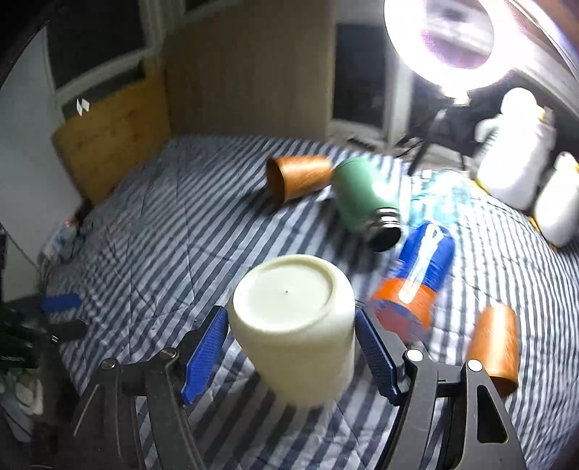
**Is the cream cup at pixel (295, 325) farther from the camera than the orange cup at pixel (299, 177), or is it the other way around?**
orange cup

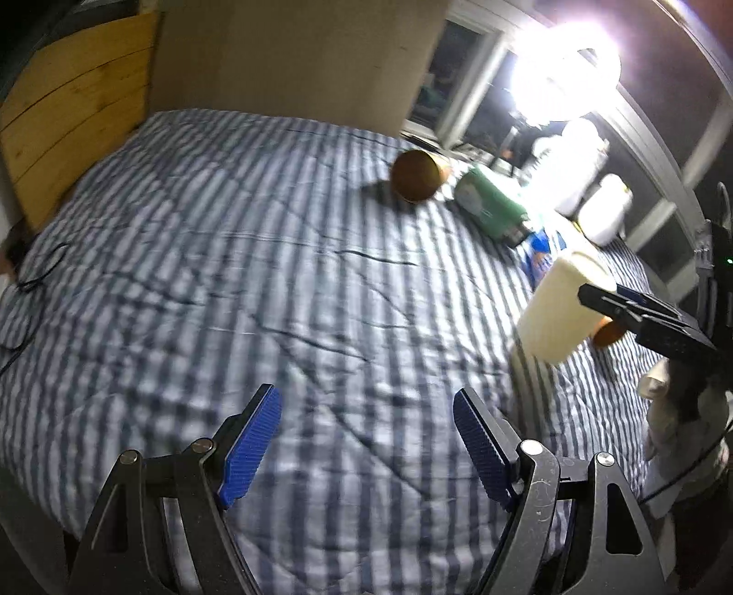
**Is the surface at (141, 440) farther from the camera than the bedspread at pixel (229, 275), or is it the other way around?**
bedspread at pixel (229, 275)

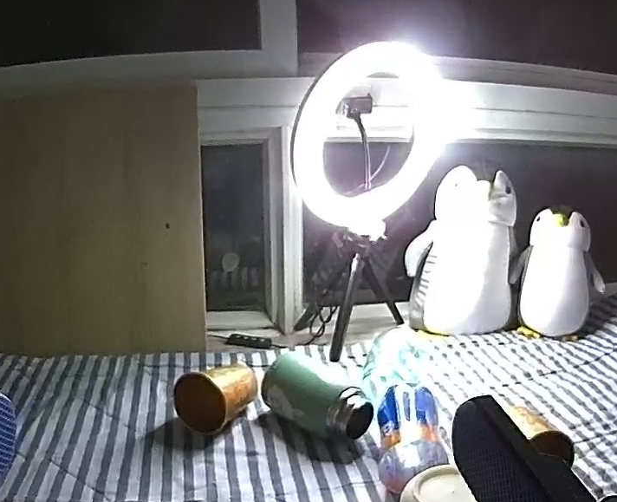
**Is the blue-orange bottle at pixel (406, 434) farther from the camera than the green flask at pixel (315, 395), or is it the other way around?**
green flask

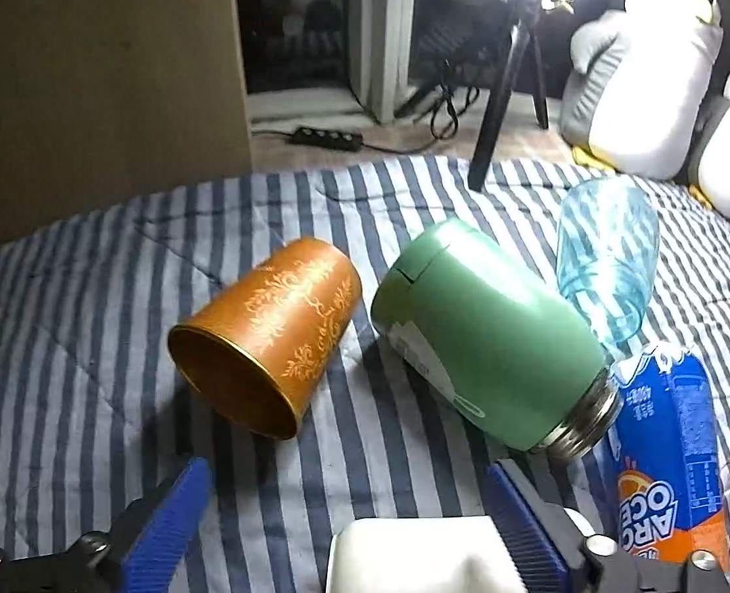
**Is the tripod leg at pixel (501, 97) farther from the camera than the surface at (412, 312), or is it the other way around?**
tripod leg at pixel (501, 97)

